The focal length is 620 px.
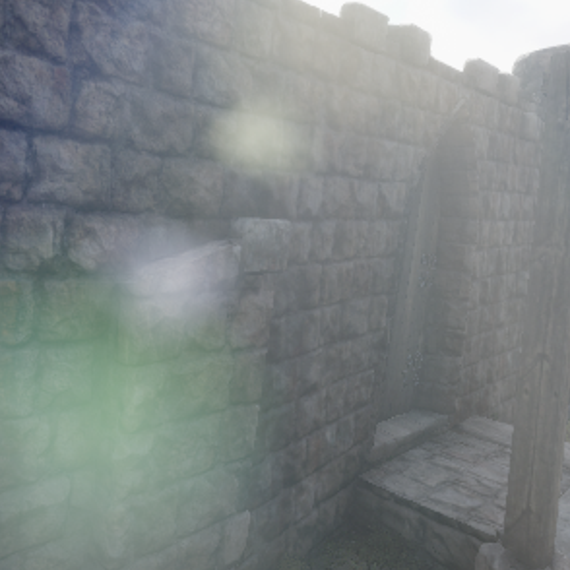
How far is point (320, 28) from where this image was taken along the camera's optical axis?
5.13 metres

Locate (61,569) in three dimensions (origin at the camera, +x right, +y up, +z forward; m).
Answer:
(-1.44, -1.76, 4.09)

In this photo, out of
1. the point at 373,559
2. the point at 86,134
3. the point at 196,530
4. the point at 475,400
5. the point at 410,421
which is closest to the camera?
the point at 86,134

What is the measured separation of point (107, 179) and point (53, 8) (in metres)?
1.07

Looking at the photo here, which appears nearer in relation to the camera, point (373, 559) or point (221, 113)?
point (221, 113)

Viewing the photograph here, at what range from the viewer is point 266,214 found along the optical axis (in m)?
5.01

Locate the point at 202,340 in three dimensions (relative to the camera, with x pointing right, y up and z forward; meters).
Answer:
(-0.59, -0.36, 4.37)

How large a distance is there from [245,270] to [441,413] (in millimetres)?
5395

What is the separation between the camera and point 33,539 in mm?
3878

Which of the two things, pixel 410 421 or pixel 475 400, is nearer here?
pixel 410 421

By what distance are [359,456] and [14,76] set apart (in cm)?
564

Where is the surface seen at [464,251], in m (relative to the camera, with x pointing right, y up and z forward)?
(2.36, 0.53, 8.64)

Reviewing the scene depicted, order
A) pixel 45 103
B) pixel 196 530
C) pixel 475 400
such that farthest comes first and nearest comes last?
1. pixel 475 400
2. pixel 196 530
3. pixel 45 103

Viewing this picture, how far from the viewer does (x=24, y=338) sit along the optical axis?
354 cm

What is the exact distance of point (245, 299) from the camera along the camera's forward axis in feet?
15.2

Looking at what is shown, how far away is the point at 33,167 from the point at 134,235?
87 cm

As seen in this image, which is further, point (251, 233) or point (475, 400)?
point (475, 400)

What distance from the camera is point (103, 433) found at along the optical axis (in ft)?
13.4

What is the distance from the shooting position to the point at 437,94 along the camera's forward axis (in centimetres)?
706

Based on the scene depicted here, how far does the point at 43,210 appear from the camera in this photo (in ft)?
11.4

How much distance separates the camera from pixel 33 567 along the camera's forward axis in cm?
392

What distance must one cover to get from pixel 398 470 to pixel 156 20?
5843 mm

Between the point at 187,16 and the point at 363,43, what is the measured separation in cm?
214
